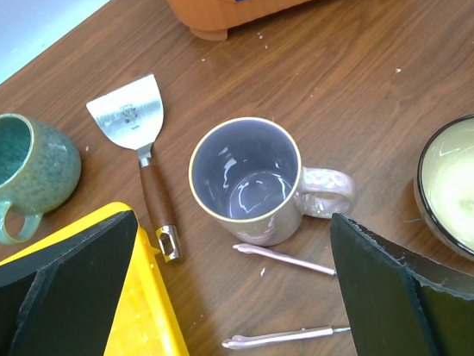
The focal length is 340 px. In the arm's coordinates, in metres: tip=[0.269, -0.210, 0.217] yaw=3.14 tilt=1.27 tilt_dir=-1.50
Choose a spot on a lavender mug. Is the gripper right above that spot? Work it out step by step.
Lavender mug: pixel (251, 182)
Where the gripper would land: (282, 274)
Gap right in the picture ≈ -0.027 m
Gap up in the picture ≈ 0.090 m
Picture right, in the arm's axes = (cos(yaw), sin(yaw)) = (cos(3.14), sin(3.14)) = (-1.000, 0.002)
Picture up, in the arm's axes = (-sin(yaw), cos(yaw)) = (-0.002, -1.000)
Move = gap right · picture right + gap up · picture up = -0.027 · (-1.000, 0.002) + 0.090 · (-0.002, -1.000) = (0.027, -0.090) m
Goal = tip + move = (0.269, -0.210) + (0.027, -0.090) = (0.296, -0.300) m
Distance to move = √(0.027² + (-0.090)²) = 0.094 m
Lined up (within 0.02 m)? 0.094 ≥ 0.02, so no
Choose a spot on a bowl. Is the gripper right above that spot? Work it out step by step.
Bowl: pixel (467, 179)
Where the gripper would land: (282, 274)
Gap right in the picture ≈ 0.183 m
Gap up in the picture ≈ 0.080 m
Picture right, in the arm's axes = (cos(yaw), sin(yaw)) = (cos(3.14), sin(3.14)) = (-1.000, 0.002)
Picture up, in the arm's axes = (-sin(yaw), cos(yaw)) = (-0.002, -1.000)
Move = gap right · picture right + gap up · picture up = 0.183 · (-1.000, 0.002) + 0.080 · (-0.002, -1.000) = (-0.183, -0.080) m
Goal = tip + move = (0.269, -0.210) + (-0.183, -0.080) = (0.086, -0.290) m
Distance to move = √((-0.183)² + (-0.080)²) = 0.200 m
Lined up (within 0.02 m)? 0.200 ≥ 0.02, so no
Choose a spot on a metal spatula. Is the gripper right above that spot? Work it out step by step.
Metal spatula: pixel (128, 115)
Where the gripper would land: (282, 274)
Gap right in the picture ≈ -0.179 m
Gap up in the picture ≈ 0.188 m
Picture right, in the arm's axes = (cos(yaw), sin(yaw)) = (cos(3.14), sin(3.14)) = (-1.000, 0.002)
Picture up, in the arm's axes = (-sin(yaw), cos(yaw)) = (-0.002, -1.000)
Move = gap right · picture right + gap up · picture up = -0.179 · (-1.000, 0.002) + 0.188 · (-0.002, -1.000) = (0.179, -0.188) m
Goal = tip + move = (0.269, -0.210) + (0.179, -0.188) = (0.448, -0.398) m
Distance to move = √(0.179² + (-0.188)²) = 0.260 m
Lined up (within 0.02 m)? 0.260 ≥ 0.02, so no
